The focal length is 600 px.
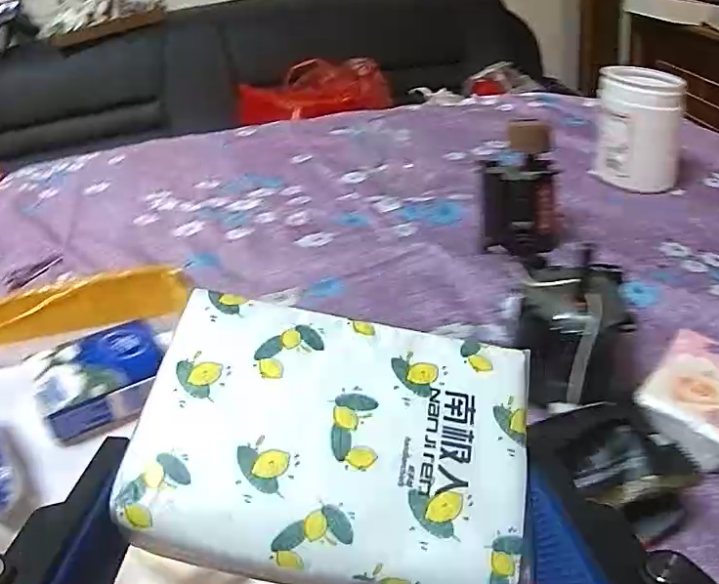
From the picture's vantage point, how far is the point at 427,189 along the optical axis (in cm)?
52.7

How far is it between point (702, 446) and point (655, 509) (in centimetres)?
4.9

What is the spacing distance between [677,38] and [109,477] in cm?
156.8

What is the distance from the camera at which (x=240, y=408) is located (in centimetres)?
10.3

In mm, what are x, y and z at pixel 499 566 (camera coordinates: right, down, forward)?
(24, 46, 91)

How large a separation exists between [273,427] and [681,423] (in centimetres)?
22.1

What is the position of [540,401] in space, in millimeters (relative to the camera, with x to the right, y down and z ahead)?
(90, 54, 285)

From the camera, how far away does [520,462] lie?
103mm

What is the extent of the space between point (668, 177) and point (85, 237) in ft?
1.755

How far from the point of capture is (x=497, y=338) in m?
0.338

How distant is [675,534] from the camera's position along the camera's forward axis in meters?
0.215

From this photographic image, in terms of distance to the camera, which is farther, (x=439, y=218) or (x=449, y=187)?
(x=449, y=187)

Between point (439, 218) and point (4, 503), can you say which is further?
point (439, 218)

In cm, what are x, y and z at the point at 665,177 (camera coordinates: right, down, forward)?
(29.1, -10.7, 51.0)

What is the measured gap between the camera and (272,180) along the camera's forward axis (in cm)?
56.5

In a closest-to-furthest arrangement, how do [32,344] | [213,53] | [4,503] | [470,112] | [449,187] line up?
[4,503] → [32,344] → [449,187] → [470,112] → [213,53]

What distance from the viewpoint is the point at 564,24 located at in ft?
6.061

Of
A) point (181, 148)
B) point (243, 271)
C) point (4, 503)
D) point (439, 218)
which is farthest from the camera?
point (181, 148)

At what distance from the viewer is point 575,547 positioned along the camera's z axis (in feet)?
0.263

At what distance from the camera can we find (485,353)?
11.7 centimetres

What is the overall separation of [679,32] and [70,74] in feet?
4.931

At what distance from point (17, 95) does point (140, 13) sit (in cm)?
37.2

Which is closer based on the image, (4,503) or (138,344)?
(4,503)
